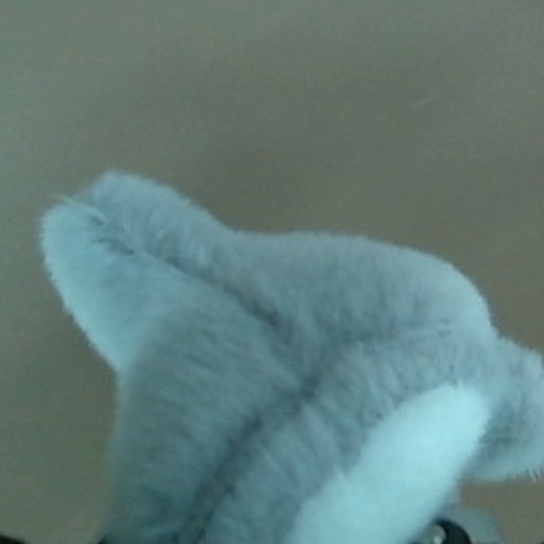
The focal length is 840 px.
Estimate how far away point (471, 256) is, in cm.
38.3
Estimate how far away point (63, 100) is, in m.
0.36
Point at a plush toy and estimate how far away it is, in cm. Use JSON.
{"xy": [315, 382], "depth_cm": 12.6}
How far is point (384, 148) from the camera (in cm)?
37.1
